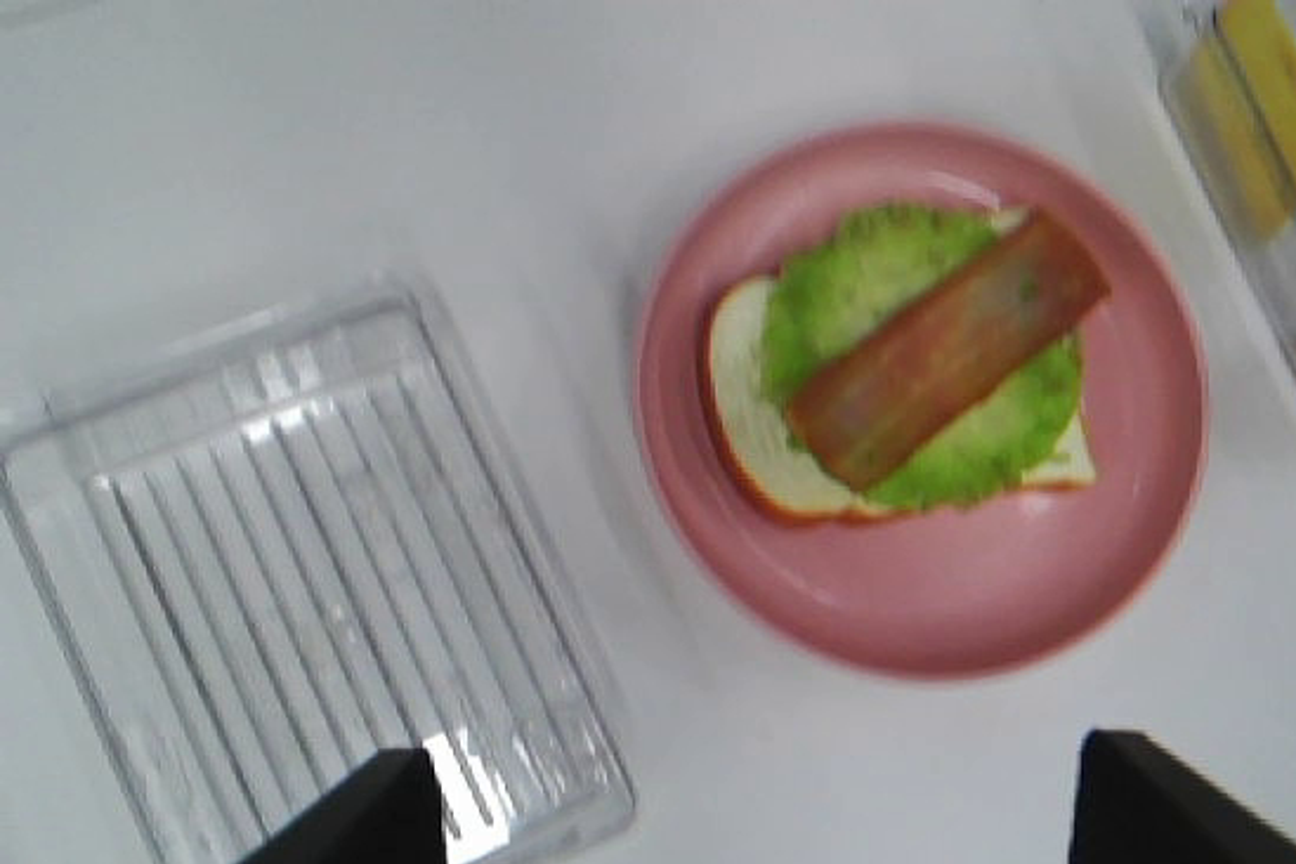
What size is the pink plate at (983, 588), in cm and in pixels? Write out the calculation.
Real span ≈ 20.6 cm
Edges: (720, 195), (1125, 601)
Apparent span = √((1125 - 720)² + (601 - 195)²) = 573 px
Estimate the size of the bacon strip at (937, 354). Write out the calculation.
Real span ≈ 12.3 cm
Edges: (815, 452), (1078, 244)
Apparent span = √((1078 - 815)² + (452 - 244)²) = 335 px
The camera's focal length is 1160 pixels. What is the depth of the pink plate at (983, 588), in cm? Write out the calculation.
Depth = focal length · real span / apparent span = 1160 · 20.6 / 573 = 41.7 cm
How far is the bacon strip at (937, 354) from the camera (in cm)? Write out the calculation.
Depth = focal length · real span / apparent span = 1160 · 12.3 / 335 = 42.6 cm
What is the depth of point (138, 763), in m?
0.387
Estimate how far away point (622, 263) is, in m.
0.435
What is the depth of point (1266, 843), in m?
0.093
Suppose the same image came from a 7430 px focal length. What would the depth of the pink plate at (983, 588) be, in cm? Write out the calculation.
Depth = focal length · real span / apparent span = 7430 · 20.6 / 573 = 267.1 cm
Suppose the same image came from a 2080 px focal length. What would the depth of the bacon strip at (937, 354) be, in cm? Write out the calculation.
Depth = focal length · real span / apparent span = 2080 · 12.3 / 335 = 76.4 cm
